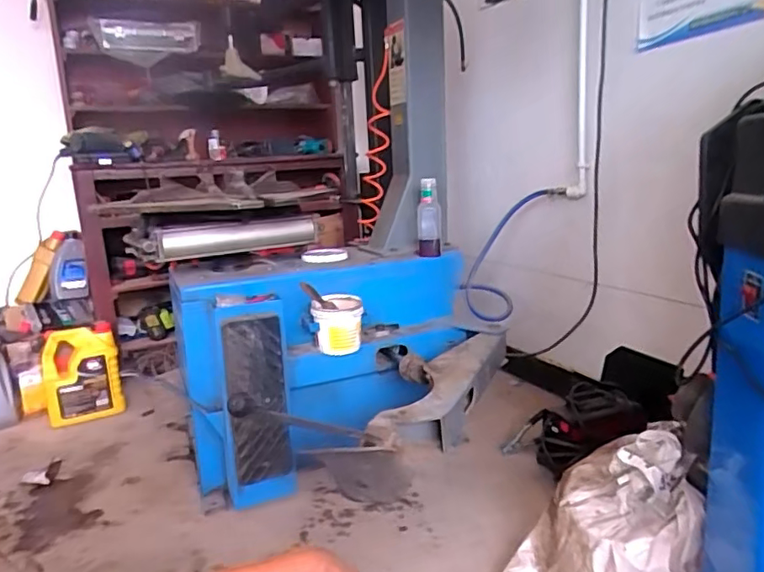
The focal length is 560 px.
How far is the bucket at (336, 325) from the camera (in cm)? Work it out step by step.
Opposite edges: (336, 294), (336, 356)
True size ≈ 15.0 cm
Apparent size = 356 - 294 = 62 px
Depth = focal length × true size / apparent size = 560 × 15.0 / 62 = 135.5 cm
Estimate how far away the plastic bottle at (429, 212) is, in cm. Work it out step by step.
Opposite edges: (429, 177), (429, 257)
True size ≈ 21.7 cm
Apparent size = 257 - 177 = 80 px
Depth = focal length × true size / apparent size = 560 × 21.7 / 80 = 151.9 cm
